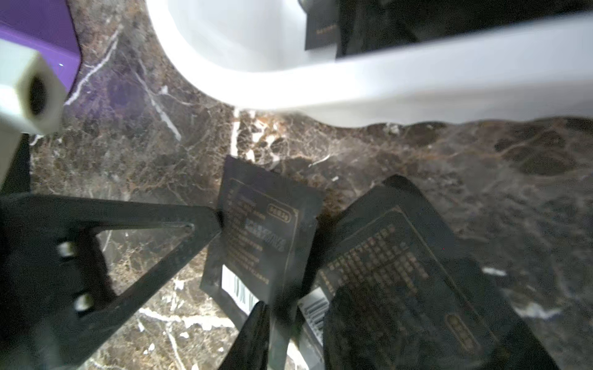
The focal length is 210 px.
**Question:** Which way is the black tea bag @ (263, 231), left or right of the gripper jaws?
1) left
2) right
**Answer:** 1)

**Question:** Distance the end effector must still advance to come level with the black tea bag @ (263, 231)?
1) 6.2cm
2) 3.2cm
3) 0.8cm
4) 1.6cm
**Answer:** 2)

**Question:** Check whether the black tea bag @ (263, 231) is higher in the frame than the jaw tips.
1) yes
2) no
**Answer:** 1)

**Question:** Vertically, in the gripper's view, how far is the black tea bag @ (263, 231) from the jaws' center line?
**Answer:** up 1.6cm

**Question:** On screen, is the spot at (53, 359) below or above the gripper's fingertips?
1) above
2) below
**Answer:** 2)

